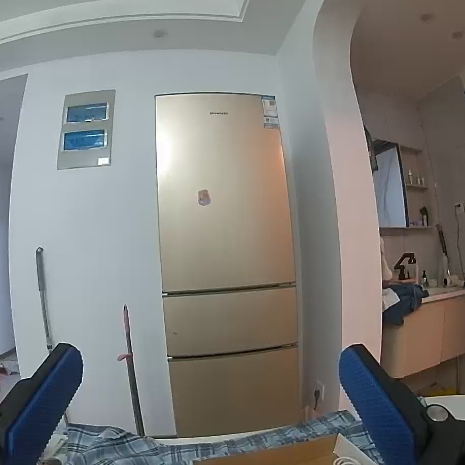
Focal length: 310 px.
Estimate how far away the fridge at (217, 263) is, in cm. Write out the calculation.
Real size ≈ 51.4 cm
Endpoints: (161, 266), (293, 259)
Apparent size = √((293 - 161)² + (266 - 259)²) = 132 px
Distance from the camera = focal length · real size / apparent size = 310 · 51.4 / 132 = 120.7 cm
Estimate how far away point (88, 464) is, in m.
0.361
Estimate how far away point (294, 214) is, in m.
1.778
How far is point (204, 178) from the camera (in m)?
1.177
